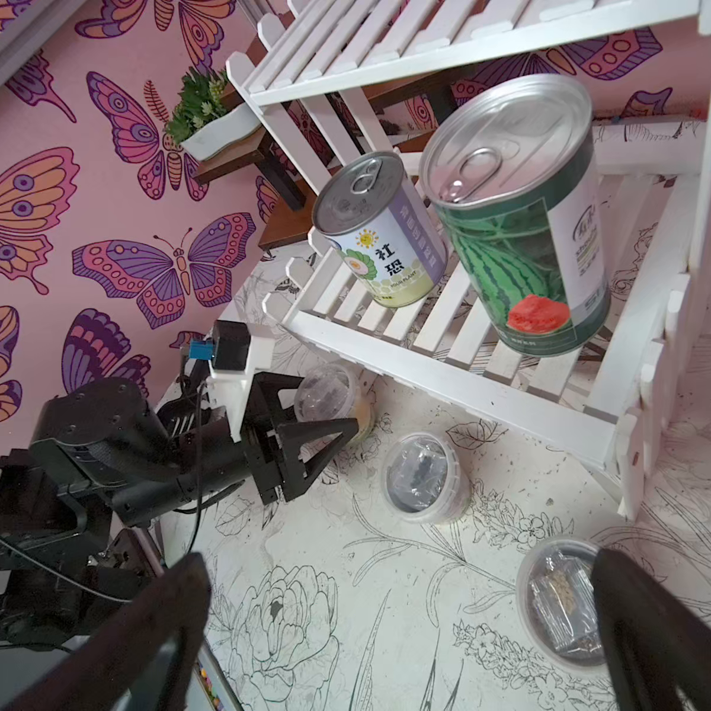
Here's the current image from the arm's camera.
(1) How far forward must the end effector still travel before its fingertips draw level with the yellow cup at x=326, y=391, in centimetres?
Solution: 28.4 cm
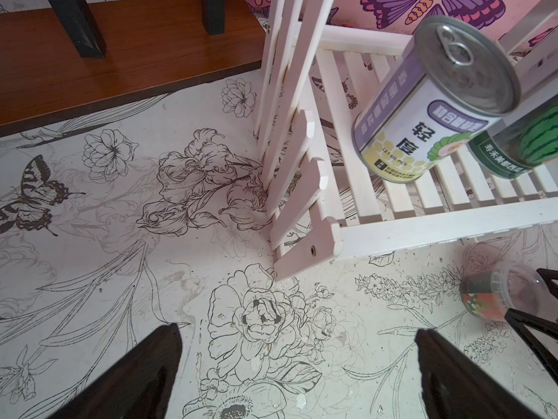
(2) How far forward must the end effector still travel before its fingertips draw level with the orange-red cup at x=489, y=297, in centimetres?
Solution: 15.5 cm
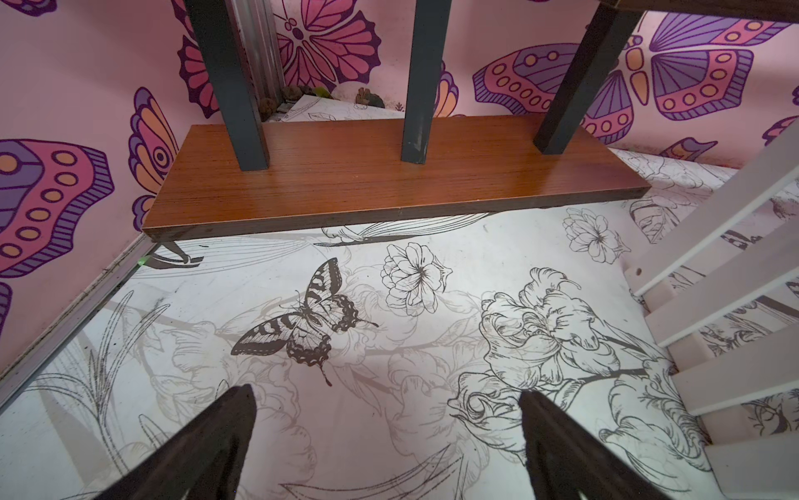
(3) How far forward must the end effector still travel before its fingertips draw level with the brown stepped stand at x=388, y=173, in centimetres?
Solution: 21.1 cm
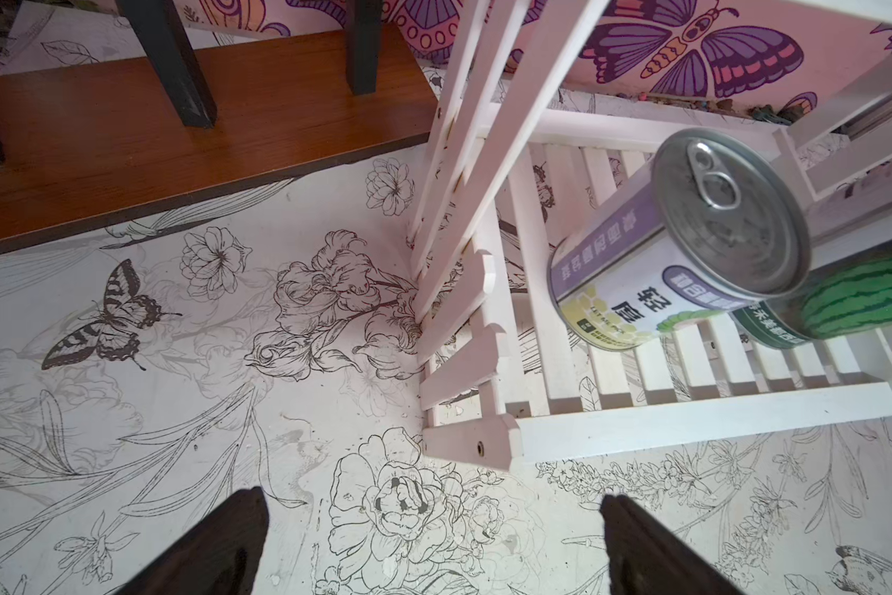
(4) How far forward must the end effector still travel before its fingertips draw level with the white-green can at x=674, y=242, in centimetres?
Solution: 6.8 cm
